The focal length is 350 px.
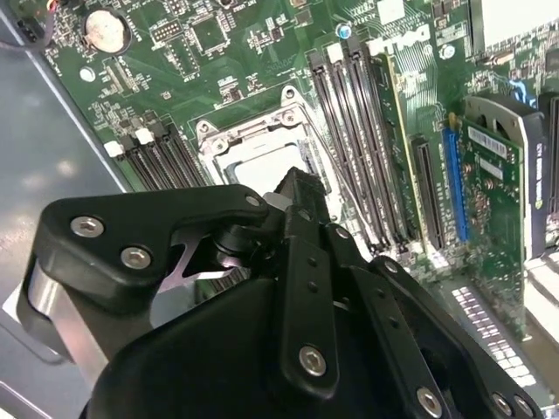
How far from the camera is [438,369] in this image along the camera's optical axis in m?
0.095

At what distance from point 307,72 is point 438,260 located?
0.184 m

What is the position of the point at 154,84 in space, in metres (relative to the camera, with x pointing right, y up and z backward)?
(-0.072, 0.071, -0.200)

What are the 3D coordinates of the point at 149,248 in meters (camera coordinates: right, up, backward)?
(-0.028, -0.009, -0.076)

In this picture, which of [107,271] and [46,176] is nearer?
[107,271]

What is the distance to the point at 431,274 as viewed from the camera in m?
0.288

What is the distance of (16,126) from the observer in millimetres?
159

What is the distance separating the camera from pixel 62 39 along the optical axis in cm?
18.6

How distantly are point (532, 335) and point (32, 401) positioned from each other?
27.7cm

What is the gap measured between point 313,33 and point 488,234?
163 millimetres

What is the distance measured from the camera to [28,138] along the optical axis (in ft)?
0.537

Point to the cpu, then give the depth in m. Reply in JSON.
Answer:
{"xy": [251, 171], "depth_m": 0.223}

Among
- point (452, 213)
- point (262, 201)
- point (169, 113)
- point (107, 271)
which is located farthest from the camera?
point (452, 213)

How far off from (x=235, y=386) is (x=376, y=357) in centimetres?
3.4

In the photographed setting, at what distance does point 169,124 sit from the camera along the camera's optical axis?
0.695 feet

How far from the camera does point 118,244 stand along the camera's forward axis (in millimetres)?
73

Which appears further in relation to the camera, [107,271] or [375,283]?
[375,283]

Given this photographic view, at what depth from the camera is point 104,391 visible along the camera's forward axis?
0.171 ft
